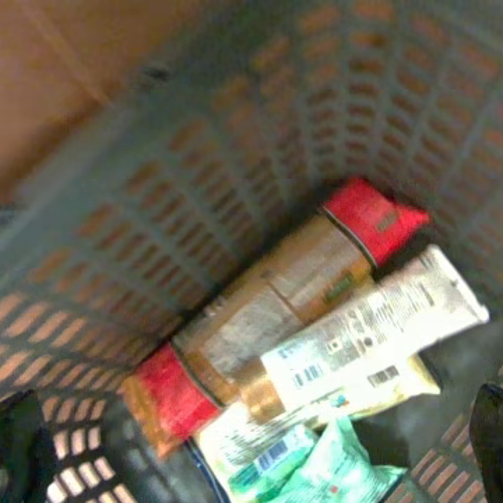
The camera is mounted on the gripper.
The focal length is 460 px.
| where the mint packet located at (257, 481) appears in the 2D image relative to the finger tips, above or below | below |
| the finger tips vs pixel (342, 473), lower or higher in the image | higher |
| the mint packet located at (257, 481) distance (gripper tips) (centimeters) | 32 |
